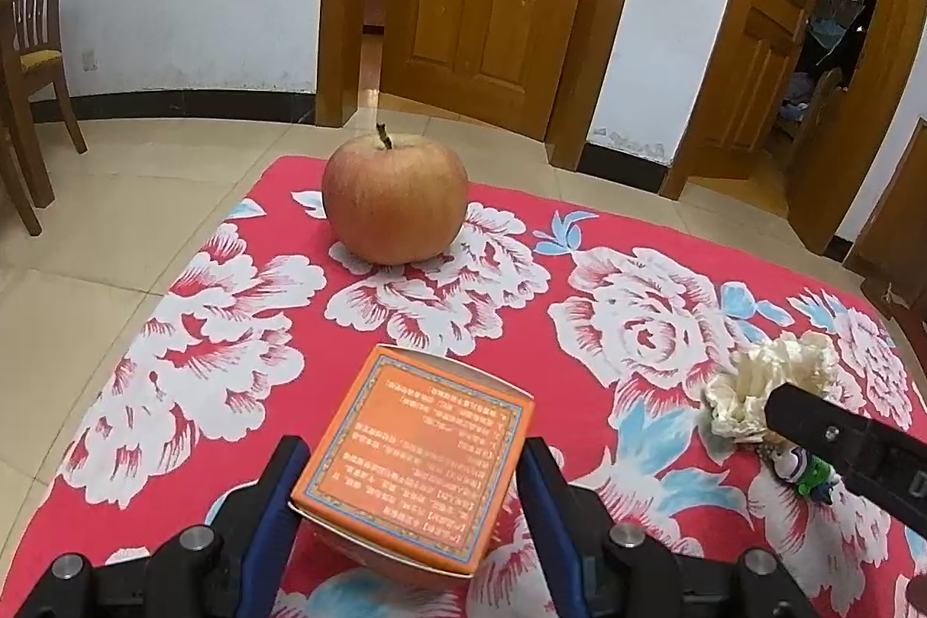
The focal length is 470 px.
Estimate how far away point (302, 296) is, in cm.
21.3
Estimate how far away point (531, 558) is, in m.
0.138
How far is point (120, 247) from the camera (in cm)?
105.4
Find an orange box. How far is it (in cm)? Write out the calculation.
Position in the image: (405, 480)
Edge pixels: (328, 427), (501, 502)
Span in pixels = √((501 - 328)² + (502 - 427)²) = 189 px
Physical span ≈ 4.3 cm
Distance = focal length · physical span / span in pixels = 470 · 4.3 / 189 = 10.7 cm
